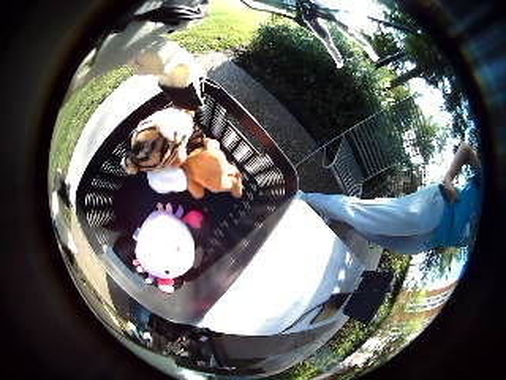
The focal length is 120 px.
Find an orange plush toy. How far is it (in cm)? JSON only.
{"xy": [206, 167], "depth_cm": 20.1}
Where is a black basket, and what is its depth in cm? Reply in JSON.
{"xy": [220, 244], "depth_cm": 24.6}
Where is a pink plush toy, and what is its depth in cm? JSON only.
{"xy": [166, 244], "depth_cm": 13.9}
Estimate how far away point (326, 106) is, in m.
1.035
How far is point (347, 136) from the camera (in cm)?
108.1
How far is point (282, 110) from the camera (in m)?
1.123
